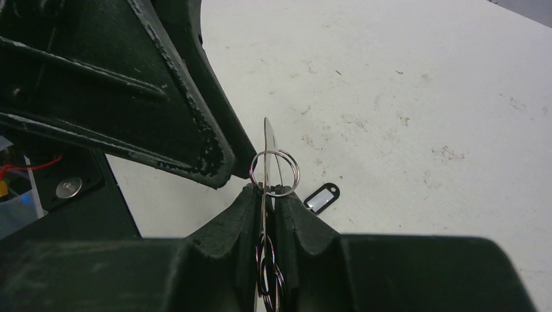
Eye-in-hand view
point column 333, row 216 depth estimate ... 30.8 cm
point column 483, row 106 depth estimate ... 38.4 cm
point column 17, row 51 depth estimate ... 9.0 cm
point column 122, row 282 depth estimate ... 3.0 cm
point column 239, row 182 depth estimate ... 33.6 cm
